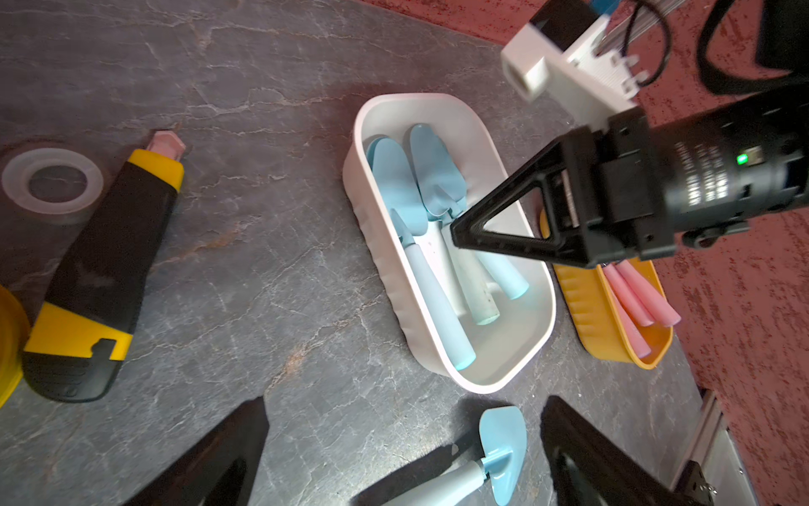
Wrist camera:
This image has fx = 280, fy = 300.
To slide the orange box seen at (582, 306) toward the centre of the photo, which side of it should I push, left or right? Right
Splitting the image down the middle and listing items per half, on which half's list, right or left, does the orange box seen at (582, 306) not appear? Left
